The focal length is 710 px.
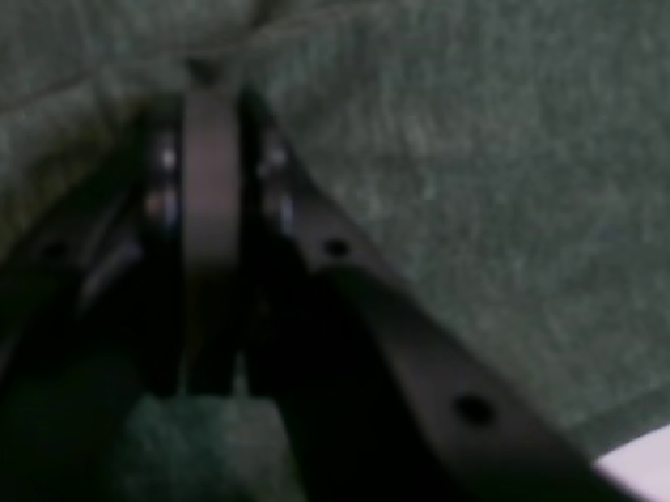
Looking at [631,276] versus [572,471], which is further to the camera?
[631,276]

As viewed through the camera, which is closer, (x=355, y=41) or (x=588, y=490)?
(x=588, y=490)

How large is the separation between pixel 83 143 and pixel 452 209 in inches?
2.81

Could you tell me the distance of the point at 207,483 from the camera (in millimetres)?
125

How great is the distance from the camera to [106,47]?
120 millimetres

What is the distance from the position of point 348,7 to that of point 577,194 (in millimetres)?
59

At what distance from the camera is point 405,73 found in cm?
13.4

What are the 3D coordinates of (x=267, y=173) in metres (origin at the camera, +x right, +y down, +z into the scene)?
(-0.010, -0.011, 0.099)

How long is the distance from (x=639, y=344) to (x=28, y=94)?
12.9 cm

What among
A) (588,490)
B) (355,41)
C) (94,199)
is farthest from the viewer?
(355,41)

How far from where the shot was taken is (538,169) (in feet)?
0.485

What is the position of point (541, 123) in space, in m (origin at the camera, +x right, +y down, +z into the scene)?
(0.039, -0.025, 0.145)

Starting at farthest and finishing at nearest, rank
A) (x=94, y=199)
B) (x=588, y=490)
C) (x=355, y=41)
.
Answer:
(x=355, y=41)
(x=94, y=199)
(x=588, y=490)

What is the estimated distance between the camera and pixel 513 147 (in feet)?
0.475

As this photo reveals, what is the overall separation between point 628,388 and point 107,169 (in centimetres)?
11.5

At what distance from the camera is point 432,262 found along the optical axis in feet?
0.472

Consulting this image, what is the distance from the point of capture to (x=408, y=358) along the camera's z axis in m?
0.074

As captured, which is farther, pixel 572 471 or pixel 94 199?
pixel 94 199

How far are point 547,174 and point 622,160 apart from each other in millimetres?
16

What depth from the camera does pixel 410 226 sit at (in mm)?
142

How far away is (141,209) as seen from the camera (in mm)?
94

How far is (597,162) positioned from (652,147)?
0.040 feet

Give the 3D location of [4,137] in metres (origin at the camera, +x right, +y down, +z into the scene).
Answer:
(-0.057, -0.019, 0.114)
